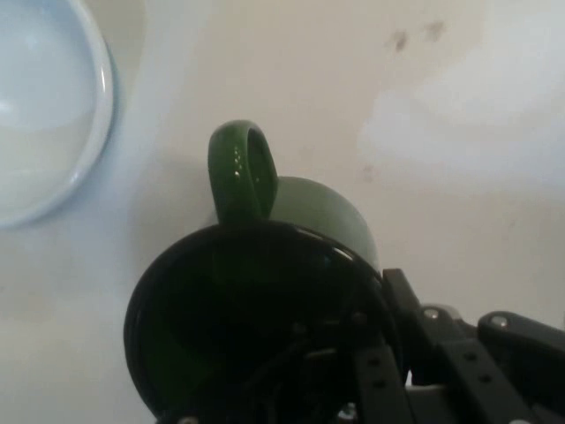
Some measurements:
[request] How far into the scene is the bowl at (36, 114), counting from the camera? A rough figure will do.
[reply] 321 mm
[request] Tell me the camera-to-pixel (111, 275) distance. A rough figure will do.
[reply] 337 mm
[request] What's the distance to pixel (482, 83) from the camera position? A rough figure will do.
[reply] 299 mm
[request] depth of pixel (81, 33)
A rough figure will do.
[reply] 300 mm
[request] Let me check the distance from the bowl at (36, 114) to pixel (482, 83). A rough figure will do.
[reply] 259 mm
